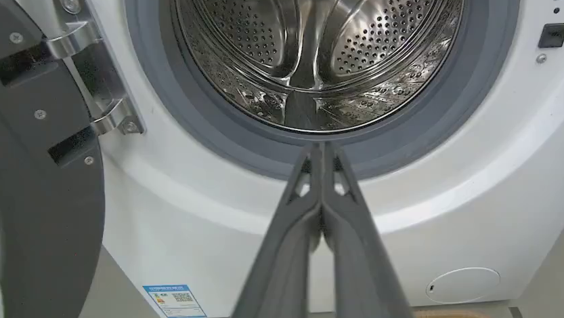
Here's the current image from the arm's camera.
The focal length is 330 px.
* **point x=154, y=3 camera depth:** 277 mm
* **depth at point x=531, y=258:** 440 mm
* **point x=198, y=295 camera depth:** 547 mm
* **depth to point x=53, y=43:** 269 mm
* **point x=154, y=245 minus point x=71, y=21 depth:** 177 mm
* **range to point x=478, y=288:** 498 mm
